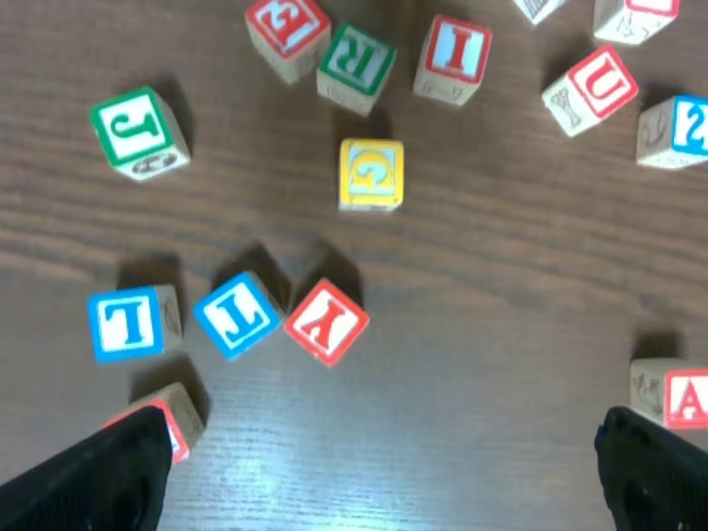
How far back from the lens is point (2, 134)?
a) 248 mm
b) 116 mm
a
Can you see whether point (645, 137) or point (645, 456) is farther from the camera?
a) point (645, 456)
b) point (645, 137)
b
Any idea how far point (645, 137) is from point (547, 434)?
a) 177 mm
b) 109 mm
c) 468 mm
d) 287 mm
a
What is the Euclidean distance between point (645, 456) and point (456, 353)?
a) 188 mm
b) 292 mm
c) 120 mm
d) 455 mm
a
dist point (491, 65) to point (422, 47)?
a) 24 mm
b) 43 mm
b
